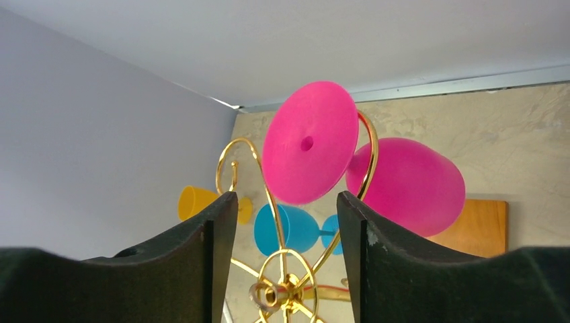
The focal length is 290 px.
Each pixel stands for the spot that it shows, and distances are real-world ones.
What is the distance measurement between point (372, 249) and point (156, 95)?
0.851 meters

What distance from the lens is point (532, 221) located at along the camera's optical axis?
0.354m

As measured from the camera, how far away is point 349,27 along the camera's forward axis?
402 mm

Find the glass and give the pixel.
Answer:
(287,199)

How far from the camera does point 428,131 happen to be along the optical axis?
0.473 m

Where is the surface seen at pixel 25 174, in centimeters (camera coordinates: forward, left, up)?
(63.5, 58.4, -1.8)

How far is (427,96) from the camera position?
0.488 metres

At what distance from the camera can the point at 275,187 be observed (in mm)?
180

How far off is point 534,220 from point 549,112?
0.456ft

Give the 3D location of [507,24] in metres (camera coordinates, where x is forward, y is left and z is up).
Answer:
(0.331, -0.249, 0.163)

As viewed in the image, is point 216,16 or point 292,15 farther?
point 216,16

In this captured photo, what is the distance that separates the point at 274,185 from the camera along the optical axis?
0.181 metres

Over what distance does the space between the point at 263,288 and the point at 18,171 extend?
72.7 centimetres

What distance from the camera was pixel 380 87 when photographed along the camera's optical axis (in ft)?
1.823

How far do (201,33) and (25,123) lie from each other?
18.04 inches

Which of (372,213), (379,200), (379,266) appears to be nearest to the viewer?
(379,266)

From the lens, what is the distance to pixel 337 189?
22.72 inches

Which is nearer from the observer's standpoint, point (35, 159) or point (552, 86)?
point (552, 86)
